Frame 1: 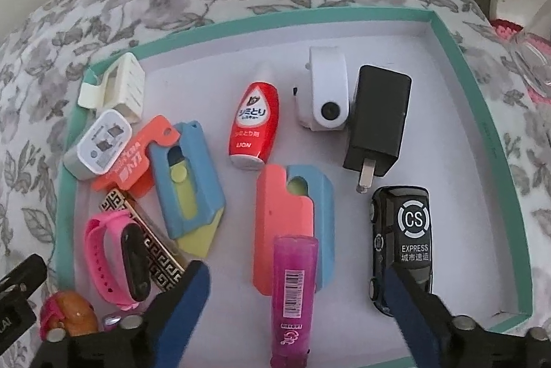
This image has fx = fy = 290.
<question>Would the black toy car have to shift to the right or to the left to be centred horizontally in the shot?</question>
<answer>Left.</answer>
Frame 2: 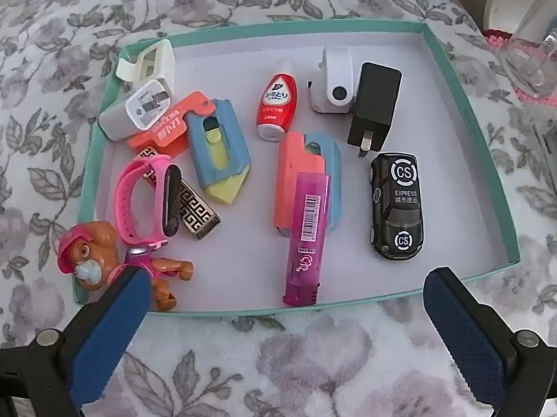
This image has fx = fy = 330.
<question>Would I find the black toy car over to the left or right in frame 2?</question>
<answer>Right.</answer>
